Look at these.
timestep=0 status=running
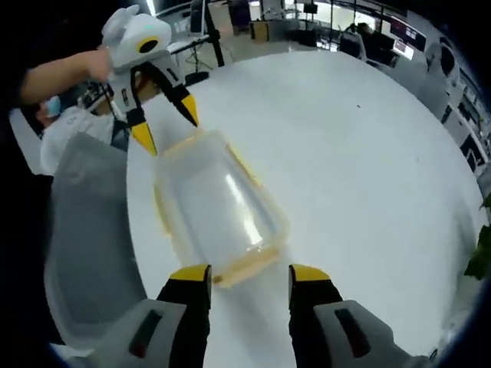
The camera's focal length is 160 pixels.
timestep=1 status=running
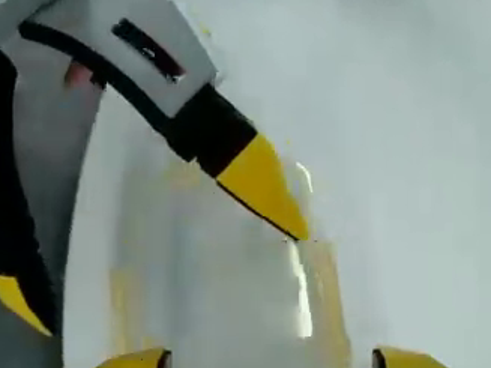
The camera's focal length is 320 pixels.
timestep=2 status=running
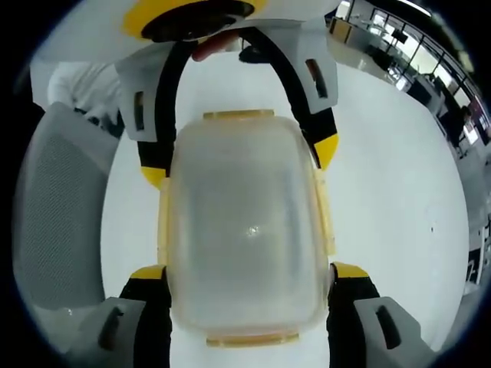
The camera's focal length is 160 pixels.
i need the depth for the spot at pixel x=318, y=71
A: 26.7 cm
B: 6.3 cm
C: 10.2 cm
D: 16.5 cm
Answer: B
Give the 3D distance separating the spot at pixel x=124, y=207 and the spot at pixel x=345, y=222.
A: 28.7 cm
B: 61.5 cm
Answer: A
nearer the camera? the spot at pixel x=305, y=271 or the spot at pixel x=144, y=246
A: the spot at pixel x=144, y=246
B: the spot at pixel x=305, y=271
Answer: B
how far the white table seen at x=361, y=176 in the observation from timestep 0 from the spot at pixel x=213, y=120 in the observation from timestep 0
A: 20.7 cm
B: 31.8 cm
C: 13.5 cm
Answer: B
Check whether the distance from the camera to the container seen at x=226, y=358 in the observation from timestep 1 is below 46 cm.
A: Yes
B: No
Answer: A
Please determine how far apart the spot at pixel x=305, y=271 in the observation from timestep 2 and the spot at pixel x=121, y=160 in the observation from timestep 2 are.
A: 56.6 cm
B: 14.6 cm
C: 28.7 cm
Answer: C
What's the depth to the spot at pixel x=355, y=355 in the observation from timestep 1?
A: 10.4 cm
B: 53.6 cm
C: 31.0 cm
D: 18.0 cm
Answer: D
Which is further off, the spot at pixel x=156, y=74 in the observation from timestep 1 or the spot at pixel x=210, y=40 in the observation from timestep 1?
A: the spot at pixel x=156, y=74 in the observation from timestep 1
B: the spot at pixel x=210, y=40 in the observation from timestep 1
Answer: B
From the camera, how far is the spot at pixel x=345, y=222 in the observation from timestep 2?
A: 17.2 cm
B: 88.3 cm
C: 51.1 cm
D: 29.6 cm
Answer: A
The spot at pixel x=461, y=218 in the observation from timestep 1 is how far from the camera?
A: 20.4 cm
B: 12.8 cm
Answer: A
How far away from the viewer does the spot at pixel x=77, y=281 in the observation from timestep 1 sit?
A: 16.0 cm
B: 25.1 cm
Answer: B
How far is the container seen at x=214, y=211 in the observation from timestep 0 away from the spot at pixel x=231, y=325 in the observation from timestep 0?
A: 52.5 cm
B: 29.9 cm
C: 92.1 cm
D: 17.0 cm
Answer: D
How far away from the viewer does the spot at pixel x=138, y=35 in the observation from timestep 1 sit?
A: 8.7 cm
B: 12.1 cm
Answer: A
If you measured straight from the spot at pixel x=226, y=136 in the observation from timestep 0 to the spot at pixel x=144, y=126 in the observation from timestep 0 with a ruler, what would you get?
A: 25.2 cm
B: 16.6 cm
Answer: B
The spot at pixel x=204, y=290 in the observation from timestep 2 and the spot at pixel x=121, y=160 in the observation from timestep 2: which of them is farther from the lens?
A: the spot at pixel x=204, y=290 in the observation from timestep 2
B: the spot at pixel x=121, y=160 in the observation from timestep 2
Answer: B
